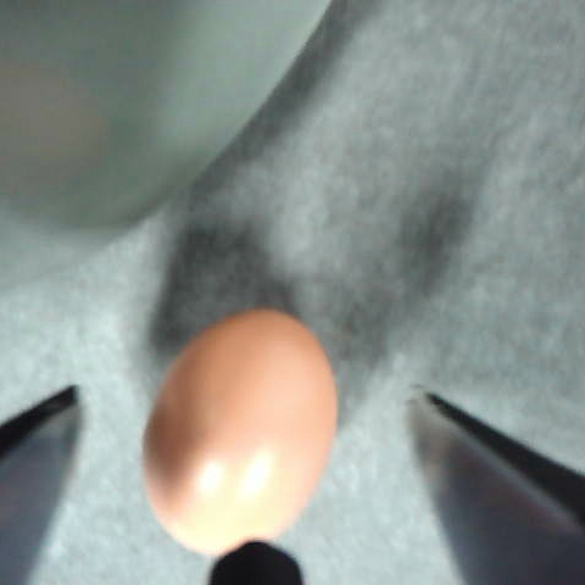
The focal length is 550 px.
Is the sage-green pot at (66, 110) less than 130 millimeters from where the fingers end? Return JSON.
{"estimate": true}
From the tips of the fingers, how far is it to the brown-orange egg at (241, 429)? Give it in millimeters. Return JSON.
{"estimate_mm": 18}
